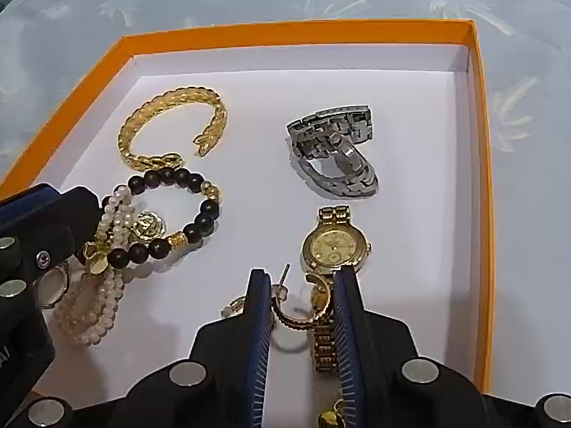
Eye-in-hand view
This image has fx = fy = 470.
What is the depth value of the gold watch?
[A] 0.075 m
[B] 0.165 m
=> B
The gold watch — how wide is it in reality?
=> 0.022 m
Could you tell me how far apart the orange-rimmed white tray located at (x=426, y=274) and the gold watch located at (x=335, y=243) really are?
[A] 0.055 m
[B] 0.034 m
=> B
